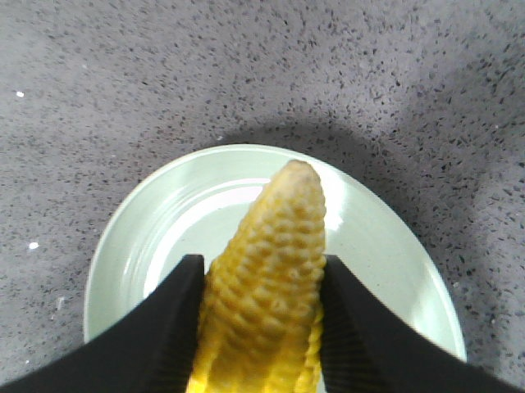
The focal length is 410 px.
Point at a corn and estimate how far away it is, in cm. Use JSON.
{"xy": [259, 331], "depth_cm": 9.9}
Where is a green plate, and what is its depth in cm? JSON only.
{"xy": [186, 209], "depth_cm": 22.3}
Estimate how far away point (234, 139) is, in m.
0.23
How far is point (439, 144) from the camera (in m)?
0.19
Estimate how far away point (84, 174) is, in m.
0.27
